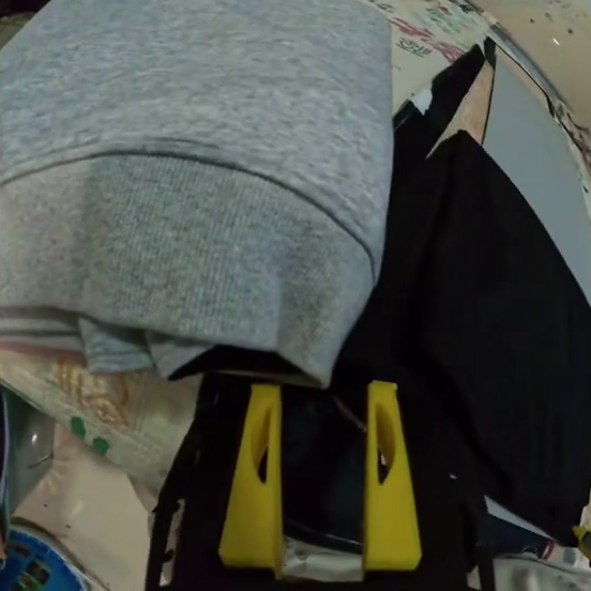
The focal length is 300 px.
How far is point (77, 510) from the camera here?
0.595 meters

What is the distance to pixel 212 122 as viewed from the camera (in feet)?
0.376

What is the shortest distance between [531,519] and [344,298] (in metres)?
0.405

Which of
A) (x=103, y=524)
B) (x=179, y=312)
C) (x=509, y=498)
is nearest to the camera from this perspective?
(x=179, y=312)

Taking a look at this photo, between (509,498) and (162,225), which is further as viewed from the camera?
(509,498)

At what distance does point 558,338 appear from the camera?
1.099 feet

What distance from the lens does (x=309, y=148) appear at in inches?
5.13

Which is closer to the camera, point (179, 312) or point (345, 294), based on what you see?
point (179, 312)

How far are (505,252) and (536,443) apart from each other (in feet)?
0.805

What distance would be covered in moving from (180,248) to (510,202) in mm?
447

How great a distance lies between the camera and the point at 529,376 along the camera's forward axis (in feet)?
0.926

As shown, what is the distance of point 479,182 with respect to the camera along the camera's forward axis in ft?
1.111

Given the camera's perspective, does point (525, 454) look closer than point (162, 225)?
No

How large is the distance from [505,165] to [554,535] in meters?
0.605

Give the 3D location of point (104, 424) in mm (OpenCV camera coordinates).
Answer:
(-150, 88, 191)

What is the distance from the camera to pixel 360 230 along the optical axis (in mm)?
141

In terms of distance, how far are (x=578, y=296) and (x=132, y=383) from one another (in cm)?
67.3

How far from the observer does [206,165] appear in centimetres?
11.1

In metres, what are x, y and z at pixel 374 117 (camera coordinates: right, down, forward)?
(0.043, -0.109, 0.165)

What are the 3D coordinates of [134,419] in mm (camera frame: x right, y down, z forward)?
(-116, 80, 183)

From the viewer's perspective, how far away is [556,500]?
10.28 inches

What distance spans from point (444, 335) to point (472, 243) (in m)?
0.122

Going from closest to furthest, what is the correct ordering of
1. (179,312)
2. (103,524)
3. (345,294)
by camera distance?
(179,312) < (345,294) < (103,524)
